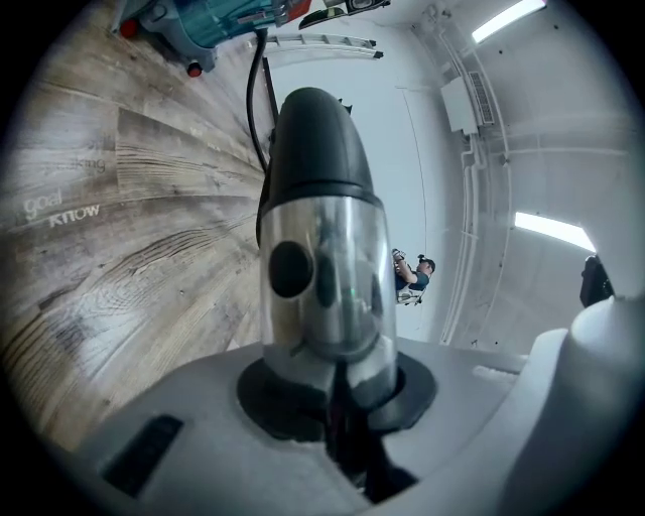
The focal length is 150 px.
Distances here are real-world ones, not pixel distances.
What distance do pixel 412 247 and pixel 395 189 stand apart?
1085 millimetres

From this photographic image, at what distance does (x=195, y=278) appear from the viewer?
0.318 meters

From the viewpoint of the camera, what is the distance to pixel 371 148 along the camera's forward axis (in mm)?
1973

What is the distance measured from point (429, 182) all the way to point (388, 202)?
34.54 inches

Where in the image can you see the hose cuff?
(311,141)

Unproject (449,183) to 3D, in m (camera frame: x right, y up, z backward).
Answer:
(2.243, 1.293, -2.196)

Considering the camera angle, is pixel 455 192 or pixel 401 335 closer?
pixel 455 192

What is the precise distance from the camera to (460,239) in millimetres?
2425

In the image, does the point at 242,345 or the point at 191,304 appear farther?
the point at 242,345

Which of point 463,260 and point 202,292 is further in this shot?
point 463,260

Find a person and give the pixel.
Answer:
[412,277]

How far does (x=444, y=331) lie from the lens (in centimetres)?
287.0

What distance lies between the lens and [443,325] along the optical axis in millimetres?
2902

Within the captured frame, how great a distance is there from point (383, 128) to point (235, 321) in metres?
2.841

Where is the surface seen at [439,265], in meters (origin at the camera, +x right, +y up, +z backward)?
(2.359, -0.241, -2.772)

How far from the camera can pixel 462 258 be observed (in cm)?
229.7

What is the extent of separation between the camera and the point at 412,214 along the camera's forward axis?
7.742 feet

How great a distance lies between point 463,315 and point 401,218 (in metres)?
3.111

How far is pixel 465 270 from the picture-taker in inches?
89.87
